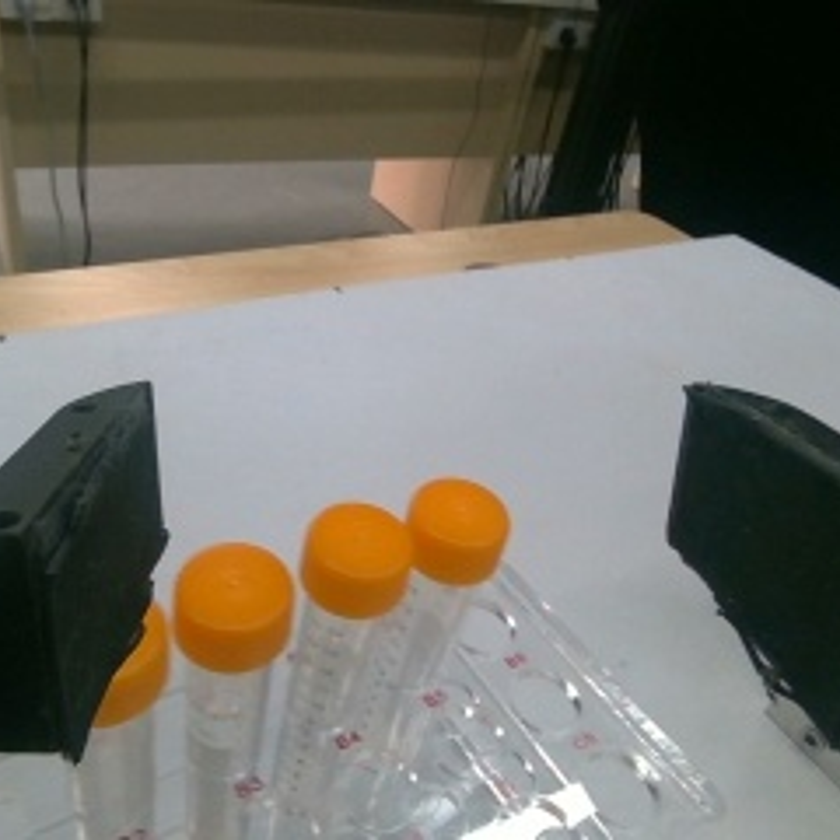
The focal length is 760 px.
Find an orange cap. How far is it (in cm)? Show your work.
Position in the image: (232, 586)
Opposite edges: (234, 544), (234, 670)
Size in pixels = 670 - 544 = 126 px
Actual size ≈ 2.1 cm
Distance from the camera = focal length × actual size / size in pixels = 760 × 2.1 / 126 = 12.7 cm
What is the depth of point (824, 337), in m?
0.523
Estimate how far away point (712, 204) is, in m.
1.382
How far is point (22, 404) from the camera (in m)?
0.350
